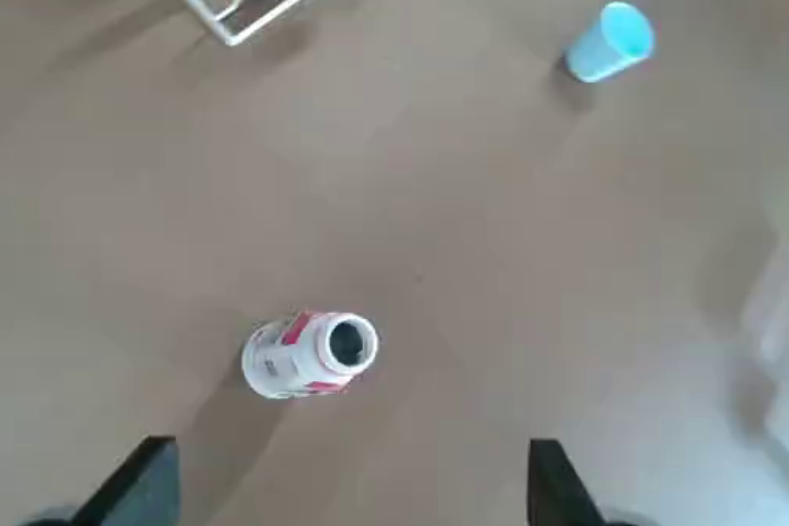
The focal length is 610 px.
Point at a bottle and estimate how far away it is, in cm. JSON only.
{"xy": [308, 352], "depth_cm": 39.5}
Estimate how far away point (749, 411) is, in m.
0.785
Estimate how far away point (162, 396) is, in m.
0.505
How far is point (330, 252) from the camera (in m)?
0.596
